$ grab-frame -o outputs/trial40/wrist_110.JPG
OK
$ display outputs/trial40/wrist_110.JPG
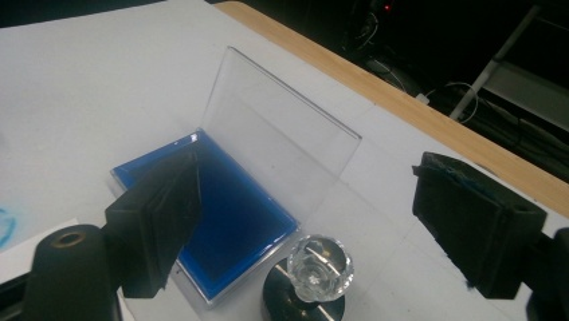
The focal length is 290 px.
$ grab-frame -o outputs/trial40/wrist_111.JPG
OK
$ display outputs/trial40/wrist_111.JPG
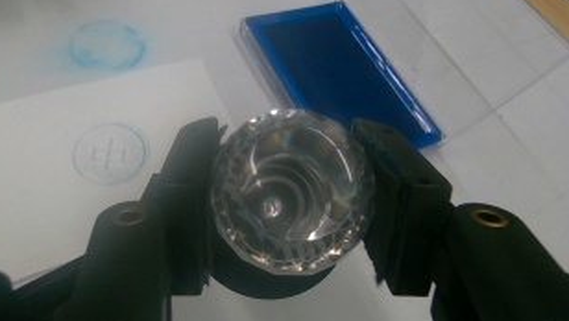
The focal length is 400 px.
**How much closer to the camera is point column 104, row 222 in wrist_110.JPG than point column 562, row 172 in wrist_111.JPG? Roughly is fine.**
83 millimeters.

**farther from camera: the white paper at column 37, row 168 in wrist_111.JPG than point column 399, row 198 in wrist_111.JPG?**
Yes.

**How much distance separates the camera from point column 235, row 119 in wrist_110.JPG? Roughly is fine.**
262 millimeters.

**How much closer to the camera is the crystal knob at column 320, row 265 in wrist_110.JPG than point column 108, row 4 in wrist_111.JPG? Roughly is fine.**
127 millimeters.

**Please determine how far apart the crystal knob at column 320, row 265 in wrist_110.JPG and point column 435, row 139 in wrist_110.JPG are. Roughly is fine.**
274 millimeters.

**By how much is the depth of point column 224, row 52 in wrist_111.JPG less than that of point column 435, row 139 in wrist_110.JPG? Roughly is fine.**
73 millimeters.

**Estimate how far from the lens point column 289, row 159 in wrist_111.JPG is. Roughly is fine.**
88 millimeters.

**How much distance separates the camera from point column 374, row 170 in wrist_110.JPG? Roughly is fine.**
299 millimeters.

